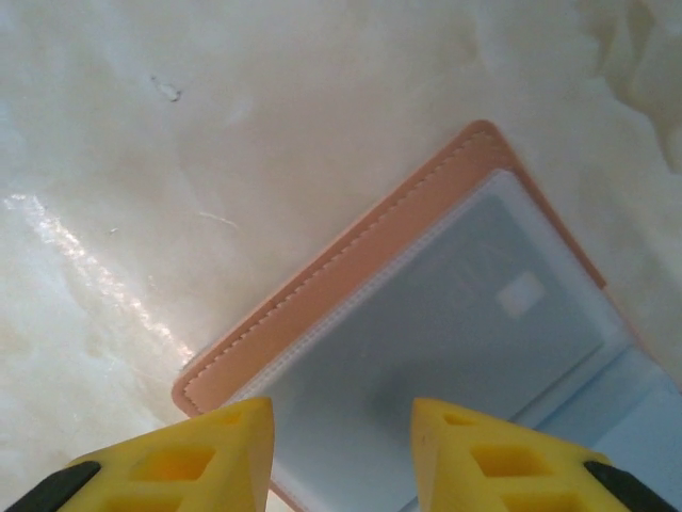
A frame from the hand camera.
Depth estimate for the stitched leather card holder @ (352, 256), please. approximately 0.101 m
Depth estimate for the spot at pixel (200, 29), please. approximately 0.098 m
Depth estimate for the spot at pixel (42, 21), please. approximately 0.094 m
Depth estimate for the spot at pixel (78, 305), please. approximately 0.104 m
Depth estimate for the spot at pixel (225, 44), please. approximately 0.099 m
Depth estimate for the spot at pixel (180, 146), please. approximately 0.101 m
Report the depth value at the spot at pixel (17, 98). approximately 0.096 m
